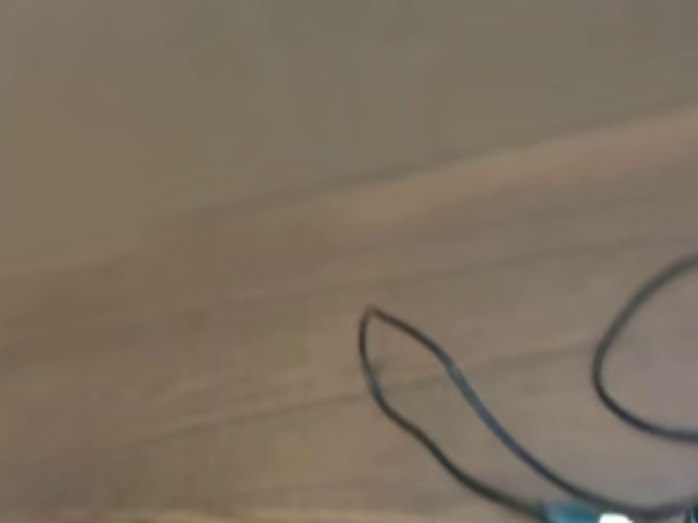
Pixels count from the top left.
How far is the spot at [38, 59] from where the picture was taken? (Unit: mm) It's roughly 756 millimeters from the lens.
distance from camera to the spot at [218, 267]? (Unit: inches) Around 28.9 inches.
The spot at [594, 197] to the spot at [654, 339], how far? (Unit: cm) It's about 16.0 centimeters.
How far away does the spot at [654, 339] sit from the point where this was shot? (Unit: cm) That's 46.9 centimeters.
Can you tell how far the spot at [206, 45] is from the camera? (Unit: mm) 705 millimeters, roughly.
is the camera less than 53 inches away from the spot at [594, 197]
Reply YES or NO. YES
